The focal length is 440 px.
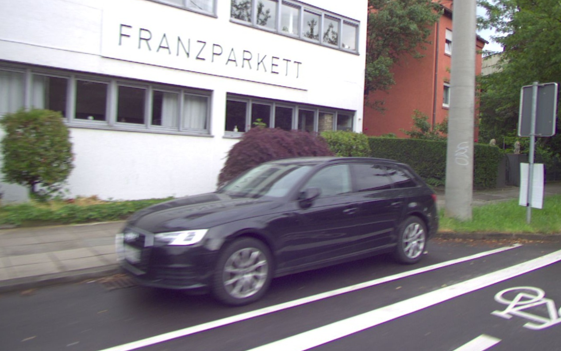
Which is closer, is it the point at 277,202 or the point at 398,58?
the point at 277,202

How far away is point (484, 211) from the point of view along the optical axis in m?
9.16

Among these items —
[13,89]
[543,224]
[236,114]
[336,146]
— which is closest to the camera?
[543,224]

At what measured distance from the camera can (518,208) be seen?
961cm

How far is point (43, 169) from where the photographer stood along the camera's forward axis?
971 cm

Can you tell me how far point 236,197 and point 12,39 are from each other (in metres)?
9.68

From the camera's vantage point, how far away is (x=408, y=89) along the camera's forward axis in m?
23.5

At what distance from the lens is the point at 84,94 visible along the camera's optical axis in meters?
18.1

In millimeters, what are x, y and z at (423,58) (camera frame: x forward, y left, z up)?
(22860, -7516, 5952)

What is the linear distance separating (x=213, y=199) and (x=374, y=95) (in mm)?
21574

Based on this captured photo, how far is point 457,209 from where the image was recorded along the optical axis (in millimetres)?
8811

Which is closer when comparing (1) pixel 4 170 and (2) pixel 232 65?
(1) pixel 4 170

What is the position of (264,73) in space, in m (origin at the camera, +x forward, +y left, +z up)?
(16.10, 0.59, 3.62)

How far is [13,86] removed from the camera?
38.8 ft

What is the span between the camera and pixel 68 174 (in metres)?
12.3

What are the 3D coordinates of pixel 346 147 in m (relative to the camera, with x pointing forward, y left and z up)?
(14.76, -2.22, 0.92)

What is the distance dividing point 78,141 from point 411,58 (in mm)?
17577

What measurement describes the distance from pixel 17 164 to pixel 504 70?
13.0 metres

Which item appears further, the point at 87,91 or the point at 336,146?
the point at 87,91

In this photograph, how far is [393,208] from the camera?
18.4 feet

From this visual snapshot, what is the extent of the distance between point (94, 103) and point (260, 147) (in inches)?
418

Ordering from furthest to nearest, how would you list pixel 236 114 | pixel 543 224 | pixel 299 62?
1. pixel 236 114
2. pixel 299 62
3. pixel 543 224

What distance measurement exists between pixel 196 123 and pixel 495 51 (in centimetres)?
970
